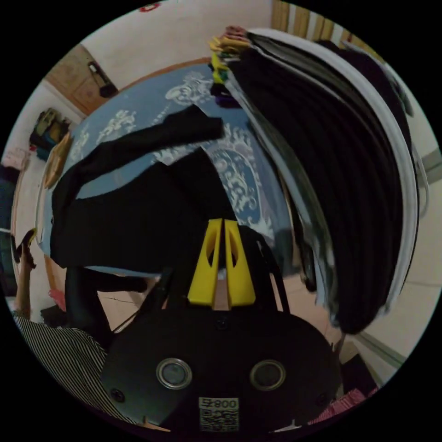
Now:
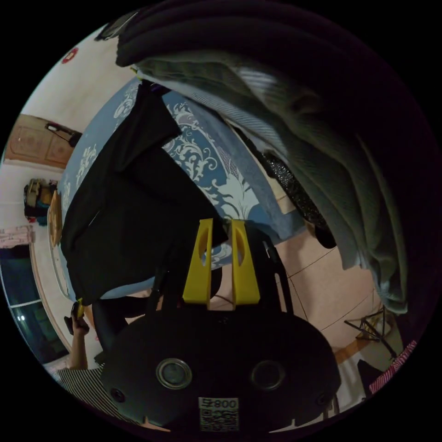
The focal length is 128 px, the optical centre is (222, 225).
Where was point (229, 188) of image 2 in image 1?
[259, 228]
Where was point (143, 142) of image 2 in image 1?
[197, 148]
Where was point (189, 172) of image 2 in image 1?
[232, 202]
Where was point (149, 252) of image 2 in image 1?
[171, 251]
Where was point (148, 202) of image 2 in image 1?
[187, 208]
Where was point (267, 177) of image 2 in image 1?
[294, 243]
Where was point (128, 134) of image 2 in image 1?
[181, 128]
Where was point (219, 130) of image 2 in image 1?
[276, 191]
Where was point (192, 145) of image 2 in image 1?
[242, 179]
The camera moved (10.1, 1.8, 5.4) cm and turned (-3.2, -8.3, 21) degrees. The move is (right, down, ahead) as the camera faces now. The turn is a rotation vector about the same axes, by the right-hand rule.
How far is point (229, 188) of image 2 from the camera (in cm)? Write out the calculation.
Match in image 1: (259, 228)
Lens distortion: small
With the camera's turn undone = (259, 228) rotated by (3.2, 8.3, -21) degrees = (277, 203)
Parallax in x = 277 - 229 = 48 px
Pixels from centre = 277 - 222 = 55 px
Depth = (focal length * move right - pixels from centre * move ahead) / parallax = (128 * 10.1 - 55 * 5.4) / 48 = (1292.8 - 297) / 48 = 995.8 / 48 = 20.7 cm
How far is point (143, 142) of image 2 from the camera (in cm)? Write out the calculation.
Match in image 1: (197, 148)
Lens distortion: too large to triangulate
Estimated depth: about 24.6 cm
